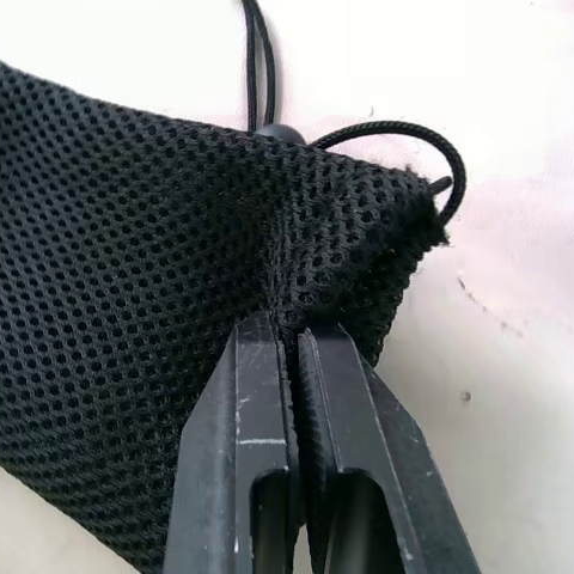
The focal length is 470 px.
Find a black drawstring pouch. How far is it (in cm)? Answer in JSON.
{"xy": [92, 287], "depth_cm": 10.2}
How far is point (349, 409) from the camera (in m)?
0.063
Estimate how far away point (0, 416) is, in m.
0.102
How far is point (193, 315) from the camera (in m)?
0.100
